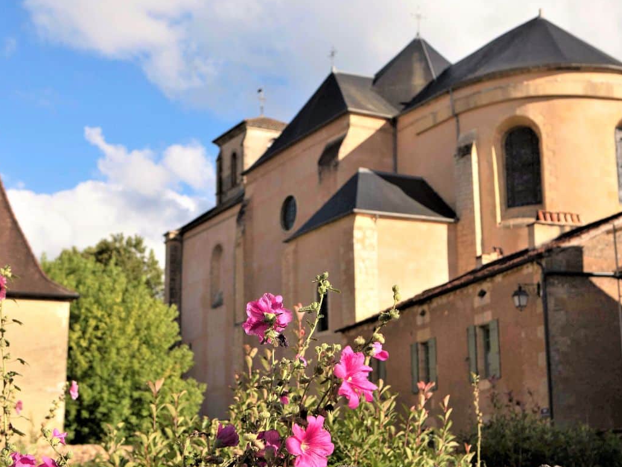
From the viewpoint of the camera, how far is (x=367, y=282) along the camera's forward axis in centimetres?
2676

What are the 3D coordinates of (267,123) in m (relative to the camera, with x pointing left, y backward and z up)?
(2.55, -54.01, 6.45)

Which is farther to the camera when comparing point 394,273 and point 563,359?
point 394,273

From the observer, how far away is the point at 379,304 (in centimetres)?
2700

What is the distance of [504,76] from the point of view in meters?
29.1

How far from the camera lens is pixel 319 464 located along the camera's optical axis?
9.45 feet

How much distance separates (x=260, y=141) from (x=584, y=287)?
121 feet

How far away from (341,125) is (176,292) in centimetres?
1980

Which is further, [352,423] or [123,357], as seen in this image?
[123,357]

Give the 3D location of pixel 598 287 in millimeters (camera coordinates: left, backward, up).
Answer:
(-5624, -17862, -1050)

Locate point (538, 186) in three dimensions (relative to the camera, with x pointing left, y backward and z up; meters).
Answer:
(-7.17, -28.86, 1.48)

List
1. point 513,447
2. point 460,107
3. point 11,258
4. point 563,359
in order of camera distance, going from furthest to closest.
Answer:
1. point 460,107
2. point 11,258
3. point 563,359
4. point 513,447

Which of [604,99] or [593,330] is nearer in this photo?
[593,330]

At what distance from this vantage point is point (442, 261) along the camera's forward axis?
28068mm

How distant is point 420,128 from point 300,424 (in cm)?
2998

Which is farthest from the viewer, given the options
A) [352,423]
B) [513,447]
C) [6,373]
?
[513,447]

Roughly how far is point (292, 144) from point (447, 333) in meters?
18.1

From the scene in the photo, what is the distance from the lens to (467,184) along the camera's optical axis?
2915 centimetres

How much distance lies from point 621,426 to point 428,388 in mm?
11036

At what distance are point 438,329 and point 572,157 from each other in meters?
10.4

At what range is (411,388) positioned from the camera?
21.7 meters

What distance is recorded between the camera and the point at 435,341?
20.7 m

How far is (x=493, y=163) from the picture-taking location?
29274 mm
